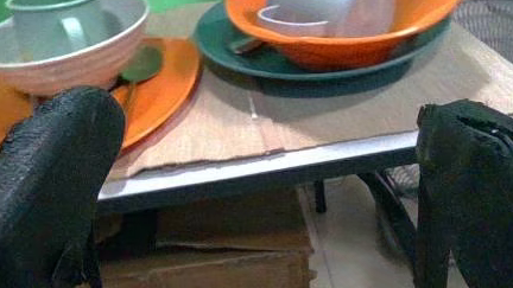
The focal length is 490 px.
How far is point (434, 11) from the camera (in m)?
0.362
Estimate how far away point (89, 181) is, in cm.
8.4
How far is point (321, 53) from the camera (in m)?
0.364
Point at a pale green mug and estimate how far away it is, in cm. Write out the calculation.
Position in the image: (58, 20)
Opposite edges: (15, 31), (101, 9)
Span in the image = √((101 − 15)² + (31 − 9)²) = 89 px
Actual span ≈ 7.2 cm
Distance = focal length × actual span / span in the image = 490 × 7.2 / 89 = 39.6 cm
